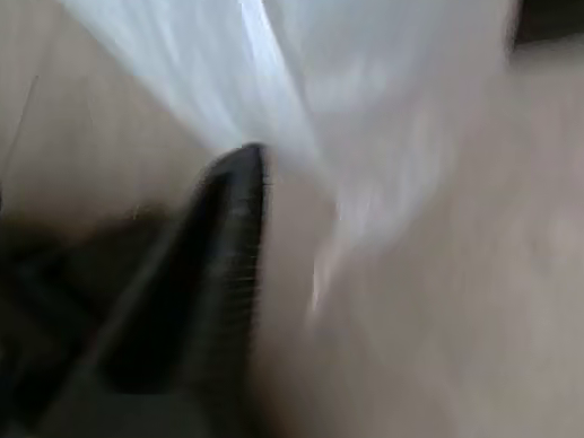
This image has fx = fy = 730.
Prompt: Say how far the point at column 400, row 237 is from the point at column 24, row 31.
A. 248 mm B. 536 mm C. 789 mm D. 365 mm
Response: D

Prompt: Let me check the distance from the point at column 381, row 394 to the point at column 376, row 316.
A. 22 mm B. 64 mm C. 13 mm D. 38 mm
Response: B

Prompt: Of the two, the point at column 436, row 226 and the point at column 272, row 333, which one is farther back?
A. the point at column 272, row 333 B. the point at column 436, row 226
Response: A

Prompt: Depth to the point at column 376, row 316, please.
A. 344 mm B. 538 mm
Response: B

Prompt: What's the distance from my viewpoint to the point at column 381, row 394?
A. 320 mm B. 185 mm C. 961 mm D. 555 mm
Response: D

Prompt: How far back from the lens is the point at column 400, row 237?
A. 511 mm B. 221 mm C. 336 mm
Response: A

Prompt: What's the distance from my viewpoint to the point at column 298, row 230?
A. 551 mm B. 322 mm C. 943 mm D. 1612 mm
Response: A

